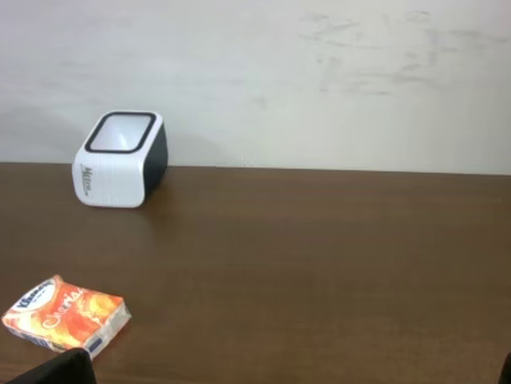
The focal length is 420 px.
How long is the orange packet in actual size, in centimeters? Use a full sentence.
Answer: Judging from the image, the orange packet is about 8.1 cm long.
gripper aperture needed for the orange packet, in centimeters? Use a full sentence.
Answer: To grasp the orange packet, the gripper must open about 5.0 cm.
